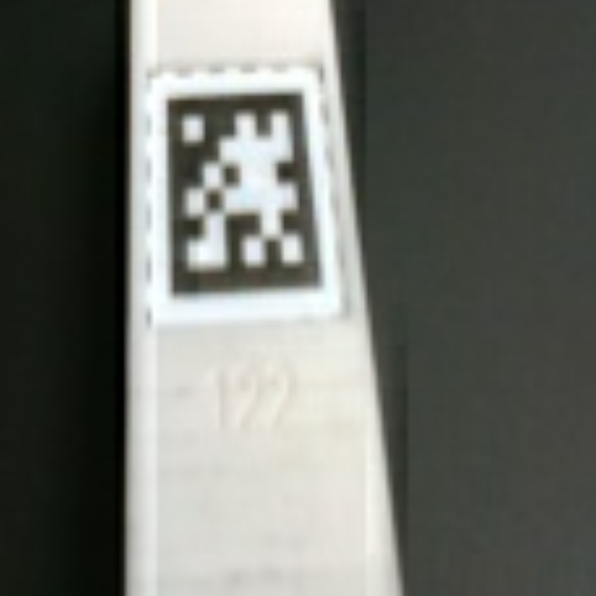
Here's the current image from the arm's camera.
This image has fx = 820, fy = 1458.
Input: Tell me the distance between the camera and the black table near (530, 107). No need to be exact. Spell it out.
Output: Sixteen centimetres
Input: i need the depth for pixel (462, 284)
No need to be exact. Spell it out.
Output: Fifteen centimetres
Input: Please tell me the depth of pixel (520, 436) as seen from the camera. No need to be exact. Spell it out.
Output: Fourteen centimetres
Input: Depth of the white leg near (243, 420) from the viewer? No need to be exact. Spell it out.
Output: Ten centimetres
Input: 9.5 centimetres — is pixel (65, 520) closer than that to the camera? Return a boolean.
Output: False
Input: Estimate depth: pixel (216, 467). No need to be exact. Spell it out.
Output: Ten centimetres
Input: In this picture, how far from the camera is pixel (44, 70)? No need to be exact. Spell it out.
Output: Fifteen centimetres
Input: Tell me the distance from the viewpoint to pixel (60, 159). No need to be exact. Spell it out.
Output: Fifteen centimetres
